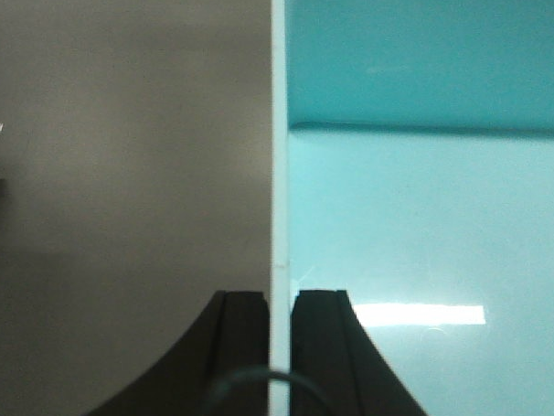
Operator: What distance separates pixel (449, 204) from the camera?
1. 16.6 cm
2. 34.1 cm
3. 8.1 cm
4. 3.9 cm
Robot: 2
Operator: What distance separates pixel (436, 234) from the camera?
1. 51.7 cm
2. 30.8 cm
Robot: 2
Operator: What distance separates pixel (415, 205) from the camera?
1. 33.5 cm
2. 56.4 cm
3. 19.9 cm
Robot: 1
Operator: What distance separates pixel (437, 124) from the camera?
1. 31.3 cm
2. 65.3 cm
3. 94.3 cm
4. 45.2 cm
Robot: 4
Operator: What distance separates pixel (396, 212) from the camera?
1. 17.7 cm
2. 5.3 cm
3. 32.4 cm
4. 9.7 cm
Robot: 3
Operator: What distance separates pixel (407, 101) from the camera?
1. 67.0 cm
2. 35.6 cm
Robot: 2
